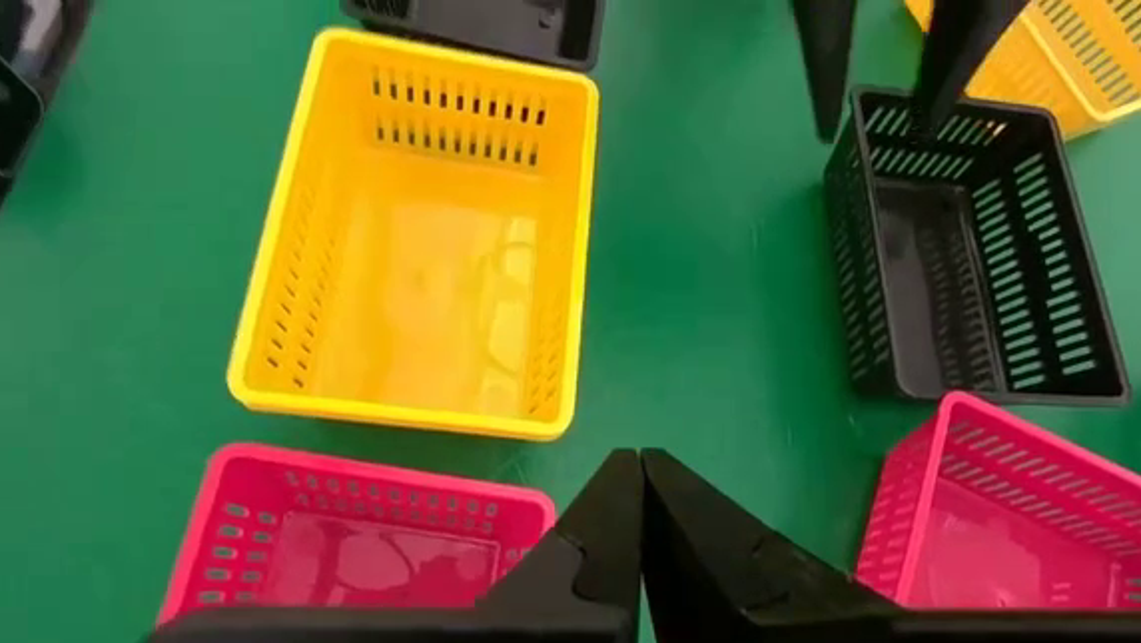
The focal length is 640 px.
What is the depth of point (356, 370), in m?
0.27
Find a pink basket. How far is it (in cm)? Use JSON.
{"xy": [1016, 526], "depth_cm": 30.2}
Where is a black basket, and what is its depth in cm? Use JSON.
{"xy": [966, 276], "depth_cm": 34.4}
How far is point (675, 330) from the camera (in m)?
0.31
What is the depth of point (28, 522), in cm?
24.2
